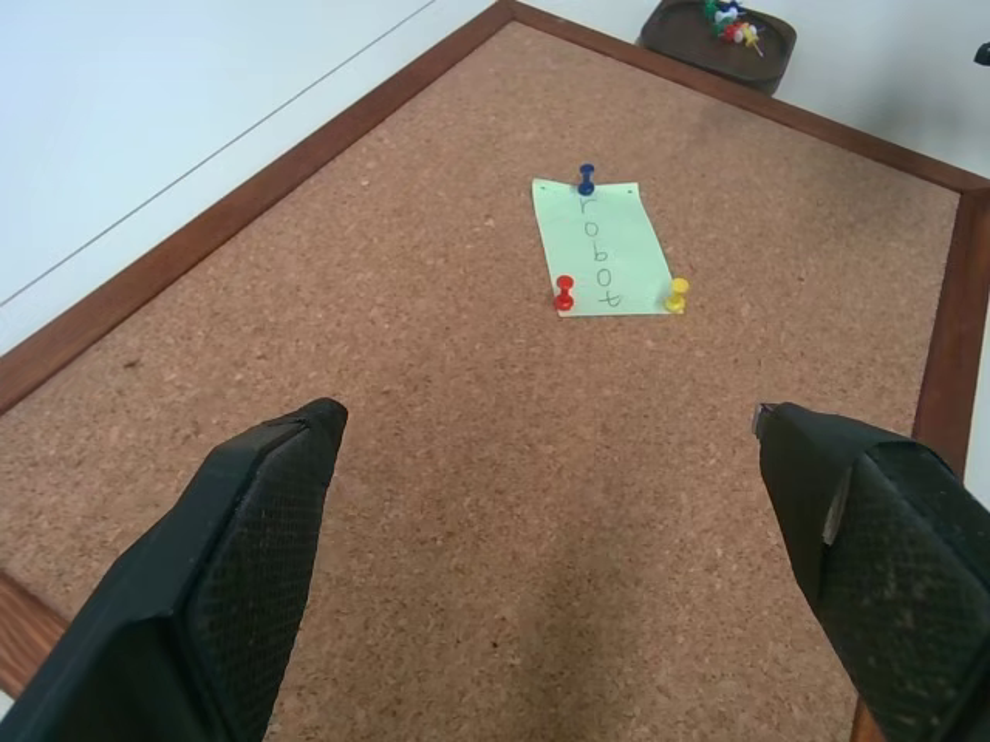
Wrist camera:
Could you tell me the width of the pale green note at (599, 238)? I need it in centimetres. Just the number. 5.1
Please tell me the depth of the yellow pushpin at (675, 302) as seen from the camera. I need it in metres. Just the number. 0.238
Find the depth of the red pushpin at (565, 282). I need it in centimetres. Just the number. 22.8
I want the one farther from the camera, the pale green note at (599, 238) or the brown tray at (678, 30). brown tray
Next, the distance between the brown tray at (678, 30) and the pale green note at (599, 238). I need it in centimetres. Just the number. 20.4
